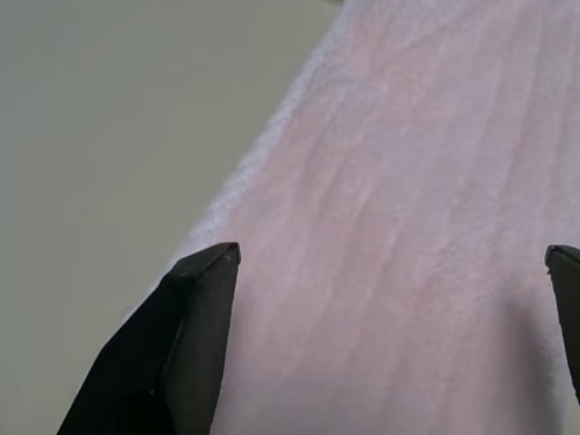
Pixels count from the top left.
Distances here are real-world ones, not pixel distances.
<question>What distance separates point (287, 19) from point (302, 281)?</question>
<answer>~15.0 cm</answer>
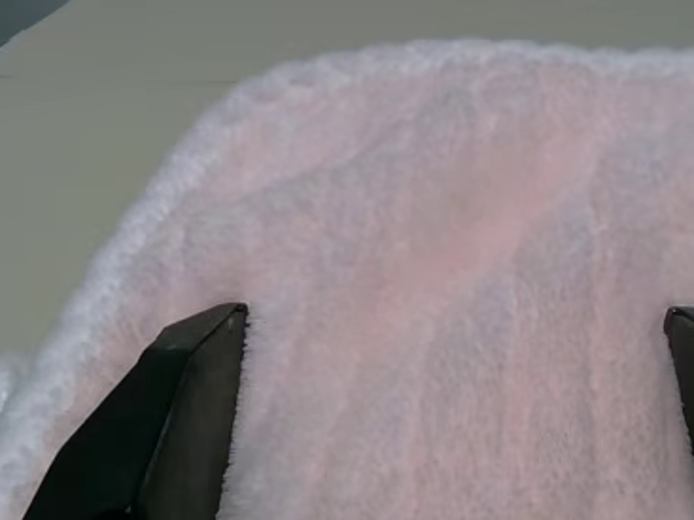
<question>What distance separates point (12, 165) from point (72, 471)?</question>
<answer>~27.7 cm</answer>
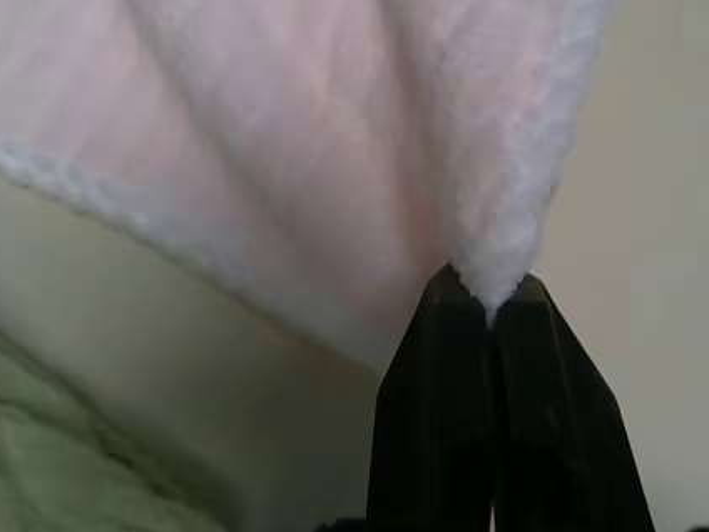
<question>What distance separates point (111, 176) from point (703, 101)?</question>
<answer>~15.3 cm</answer>
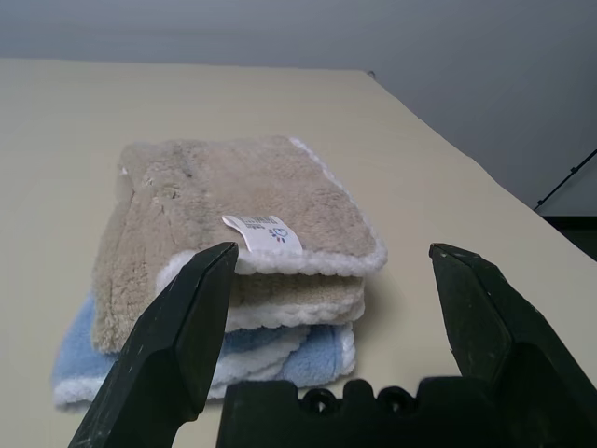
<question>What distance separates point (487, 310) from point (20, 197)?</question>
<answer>~36.9 cm</answer>
